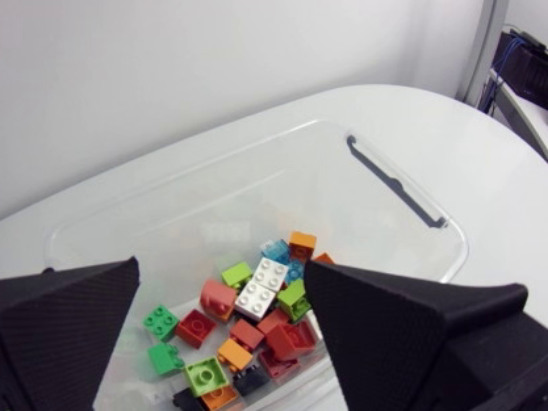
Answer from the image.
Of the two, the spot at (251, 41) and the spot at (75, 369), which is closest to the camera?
The spot at (75, 369).
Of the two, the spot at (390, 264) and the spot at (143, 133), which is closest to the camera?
The spot at (390, 264).
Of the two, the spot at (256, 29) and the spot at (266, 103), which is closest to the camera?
The spot at (256, 29).
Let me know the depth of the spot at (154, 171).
0.465 metres.
